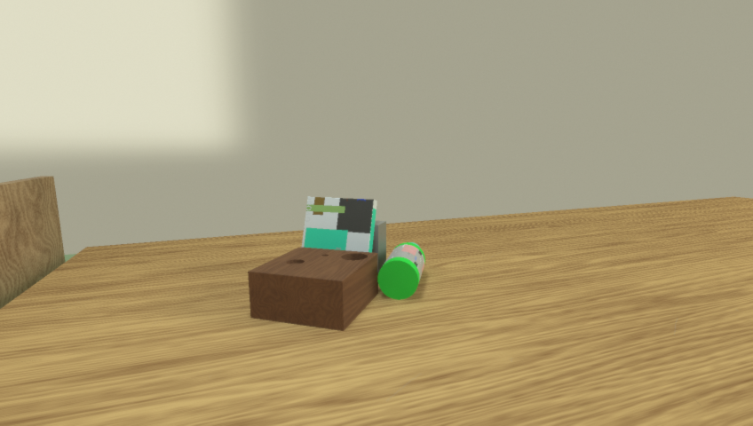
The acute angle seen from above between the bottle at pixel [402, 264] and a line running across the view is 78°.
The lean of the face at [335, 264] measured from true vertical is 90°.
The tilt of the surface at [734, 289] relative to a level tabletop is 0°.
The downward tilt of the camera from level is 9°.
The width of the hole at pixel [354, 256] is 3.2cm.
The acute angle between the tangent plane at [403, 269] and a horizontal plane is 90°.
